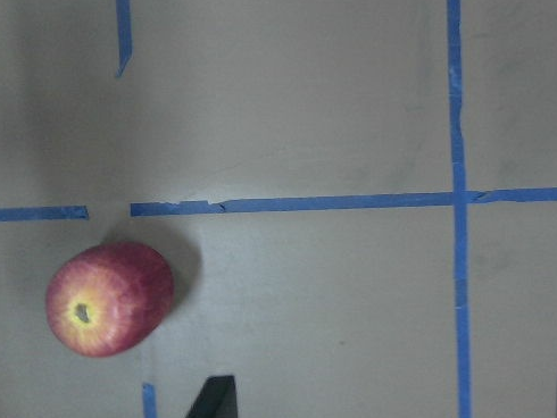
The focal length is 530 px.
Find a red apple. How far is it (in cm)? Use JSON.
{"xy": [110, 293], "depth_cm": 34.3}
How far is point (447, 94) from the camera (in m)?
0.39
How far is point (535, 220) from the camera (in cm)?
40.0
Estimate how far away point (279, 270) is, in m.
0.40
